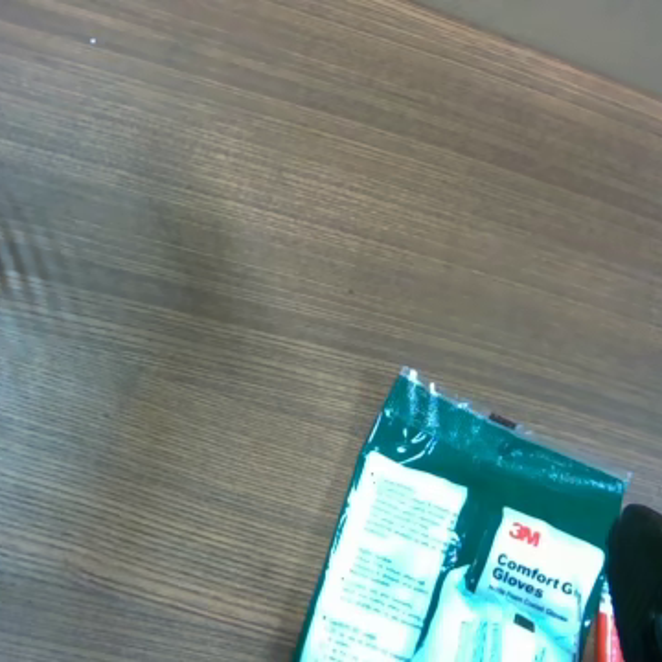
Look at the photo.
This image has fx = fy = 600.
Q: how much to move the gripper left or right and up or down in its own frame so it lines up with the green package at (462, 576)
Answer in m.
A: 0.078 metres right and 0.155 metres down
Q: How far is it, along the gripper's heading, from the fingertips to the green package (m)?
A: roughly 0.131 metres
